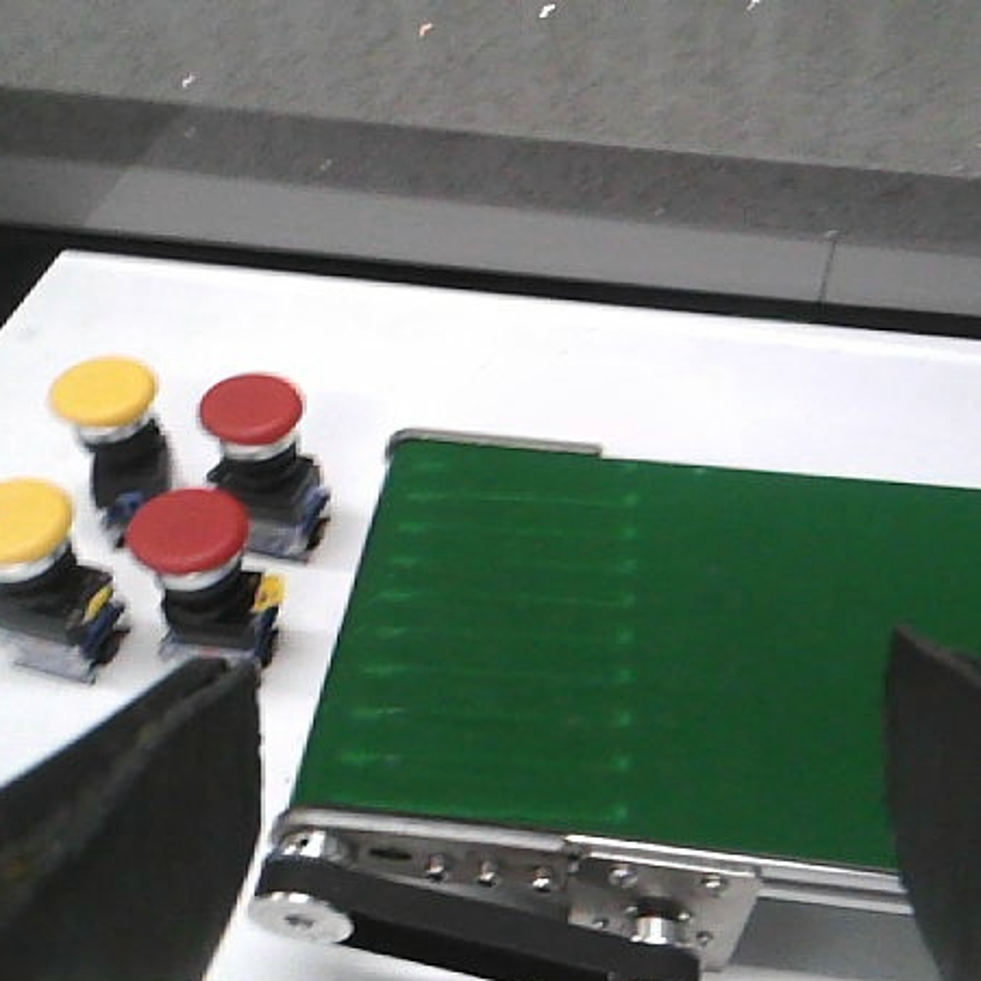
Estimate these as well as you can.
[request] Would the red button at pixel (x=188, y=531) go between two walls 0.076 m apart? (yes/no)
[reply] Yes
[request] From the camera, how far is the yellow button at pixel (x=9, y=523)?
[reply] About 0.348 m
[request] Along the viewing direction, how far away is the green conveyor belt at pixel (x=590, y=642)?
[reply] About 0.334 m
